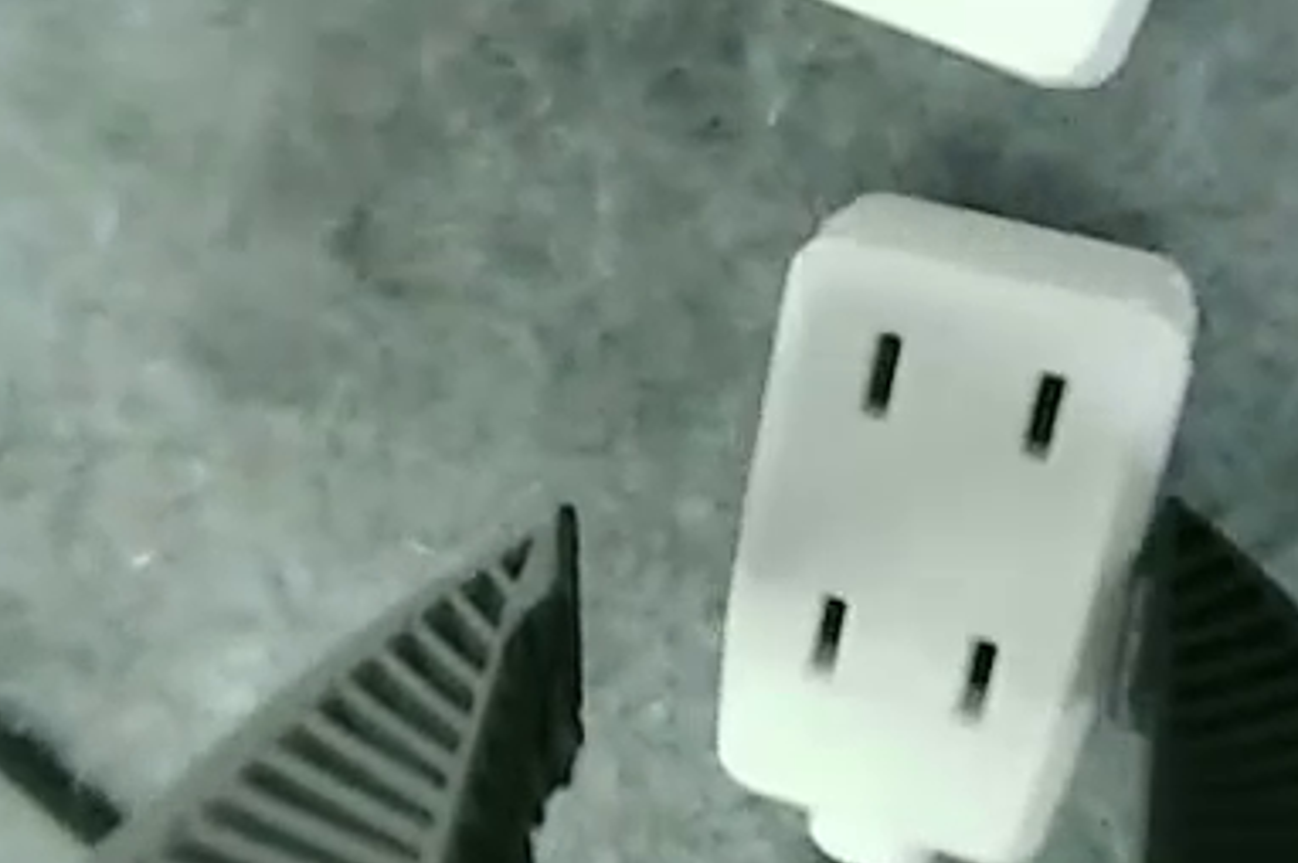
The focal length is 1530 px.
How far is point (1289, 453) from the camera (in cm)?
12.9
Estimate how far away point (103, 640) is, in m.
0.157
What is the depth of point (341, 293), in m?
0.144
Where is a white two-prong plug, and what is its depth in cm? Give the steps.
Location: (976, 372)
Opposite edges: (750, 502), (1124, 589)
Size in the image = √((1124 - 750)² + (589 - 502)²) = 384 px
Actual size ≈ 2.9 cm
Distance = focal length · actual size / size in the image = 1530 · 2.9 / 384 = 11.6 cm
